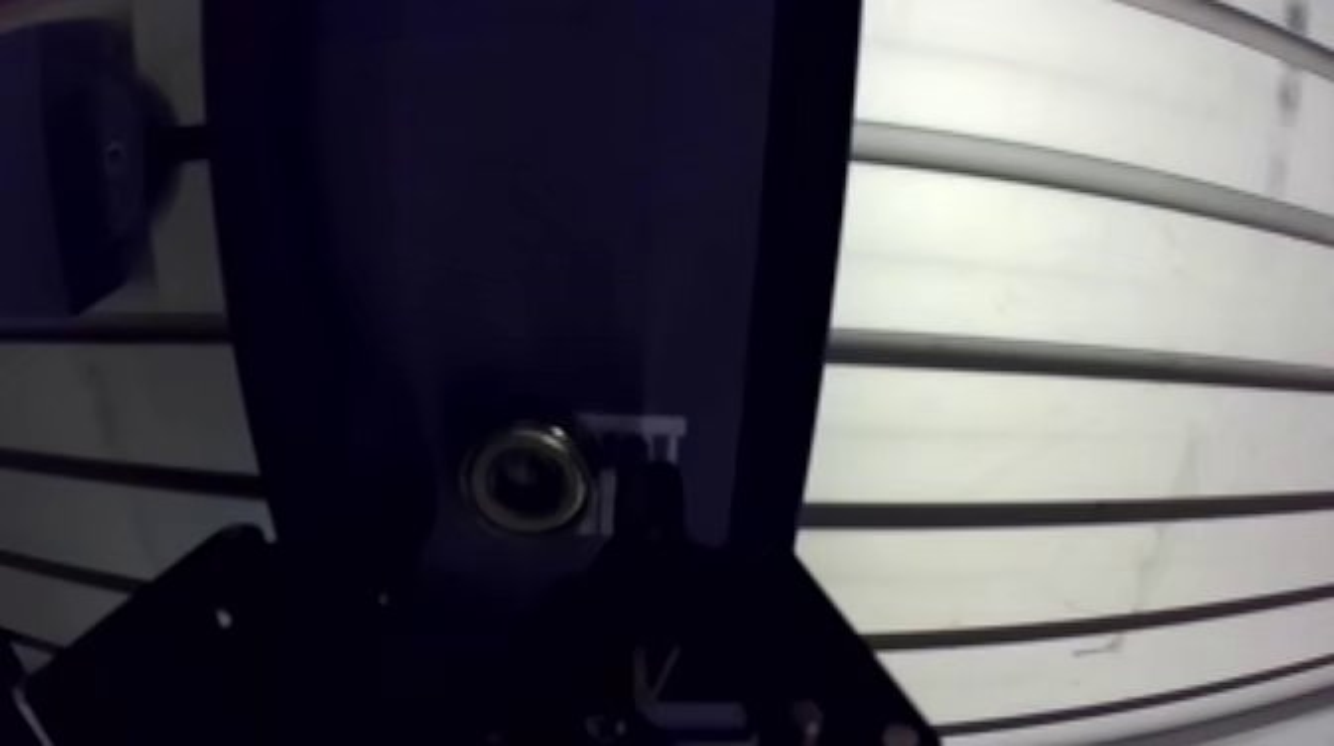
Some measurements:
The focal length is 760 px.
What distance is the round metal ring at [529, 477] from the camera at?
About 18.1 cm.
